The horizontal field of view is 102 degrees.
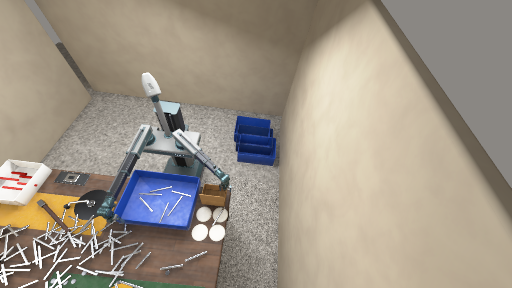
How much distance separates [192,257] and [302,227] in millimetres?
929

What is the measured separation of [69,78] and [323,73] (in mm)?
3594

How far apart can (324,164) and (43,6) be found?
12.400ft

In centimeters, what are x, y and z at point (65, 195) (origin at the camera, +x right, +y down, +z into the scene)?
(-174.1, 47.1, 189.9)

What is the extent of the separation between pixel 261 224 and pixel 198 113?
2124 mm

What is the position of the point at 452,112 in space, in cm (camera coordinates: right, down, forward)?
(55.6, -8.9, 58.8)

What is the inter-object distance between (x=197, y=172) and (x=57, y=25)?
2.691 metres

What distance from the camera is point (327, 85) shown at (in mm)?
1503

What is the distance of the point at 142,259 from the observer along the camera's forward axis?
167.6cm

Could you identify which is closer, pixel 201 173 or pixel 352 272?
pixel 352 272

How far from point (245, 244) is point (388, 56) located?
235.5 centimetres

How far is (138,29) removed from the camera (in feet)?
8.869

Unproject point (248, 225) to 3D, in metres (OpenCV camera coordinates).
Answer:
(-0.094, 1.025, 2.612)

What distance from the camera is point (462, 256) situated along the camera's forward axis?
473mm

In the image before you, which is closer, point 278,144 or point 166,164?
point 166,164

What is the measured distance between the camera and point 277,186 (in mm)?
2967

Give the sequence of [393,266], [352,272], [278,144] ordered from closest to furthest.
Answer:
[393,266], [352,272], [278,144]

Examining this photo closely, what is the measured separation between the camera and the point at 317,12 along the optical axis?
205.9cm

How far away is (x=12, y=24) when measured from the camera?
2276mm

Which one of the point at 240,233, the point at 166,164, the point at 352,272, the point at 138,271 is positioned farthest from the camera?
the point at 166,164

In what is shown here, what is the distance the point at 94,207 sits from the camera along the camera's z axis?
1.853 metres

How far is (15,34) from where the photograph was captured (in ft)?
7.597

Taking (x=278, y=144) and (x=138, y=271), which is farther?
(x=278, y=144)
